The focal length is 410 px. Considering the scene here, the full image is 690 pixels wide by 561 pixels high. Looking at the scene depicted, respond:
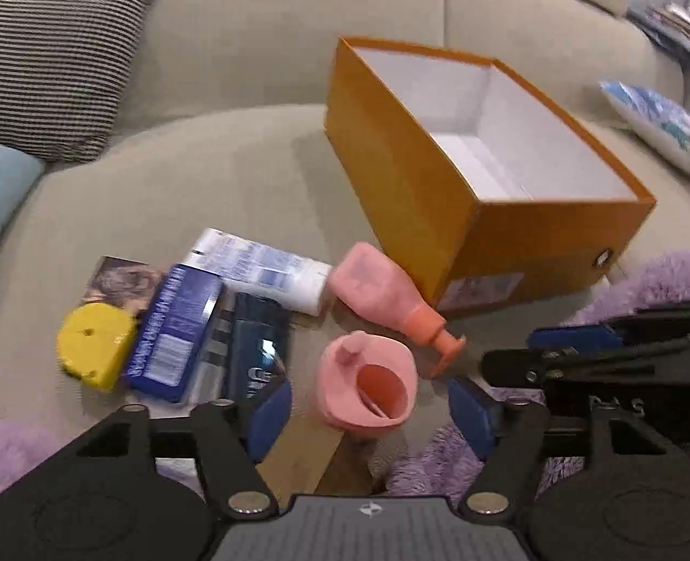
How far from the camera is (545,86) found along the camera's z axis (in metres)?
0.670

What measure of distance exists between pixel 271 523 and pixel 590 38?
98.5cm

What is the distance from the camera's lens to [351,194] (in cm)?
39.6

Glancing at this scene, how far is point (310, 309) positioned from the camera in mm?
279

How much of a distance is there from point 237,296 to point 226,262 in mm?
46

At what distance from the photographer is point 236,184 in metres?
0.391

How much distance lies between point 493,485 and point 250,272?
0.246m

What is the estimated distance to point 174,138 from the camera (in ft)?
1.470

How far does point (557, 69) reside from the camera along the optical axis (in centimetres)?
66.0

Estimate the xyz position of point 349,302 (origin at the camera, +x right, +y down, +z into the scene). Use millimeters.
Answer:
(3, 15, 274)

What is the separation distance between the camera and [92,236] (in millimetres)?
325

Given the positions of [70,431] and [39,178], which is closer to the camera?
[70,431]

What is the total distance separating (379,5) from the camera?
528mm

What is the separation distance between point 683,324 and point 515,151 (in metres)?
0.357

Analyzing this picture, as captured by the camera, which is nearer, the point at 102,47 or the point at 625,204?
the point at 625,204

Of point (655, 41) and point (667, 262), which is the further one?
point (655, 41)

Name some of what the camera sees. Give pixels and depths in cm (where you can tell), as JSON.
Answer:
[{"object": "sofa", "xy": [238, 50], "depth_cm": 49.5}, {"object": "white tube", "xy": [260, 268], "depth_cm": 28.8}, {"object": "blue pack", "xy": [176, 333], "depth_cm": 23.7}, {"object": "pink cup", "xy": [366, 387], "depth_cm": 20.8}, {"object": "orange box", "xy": [482, 181]}, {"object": "pink bottle", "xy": [385, 295], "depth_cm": 26.5}]

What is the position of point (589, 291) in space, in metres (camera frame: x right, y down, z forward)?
(0.241, 0.011, 0.350)
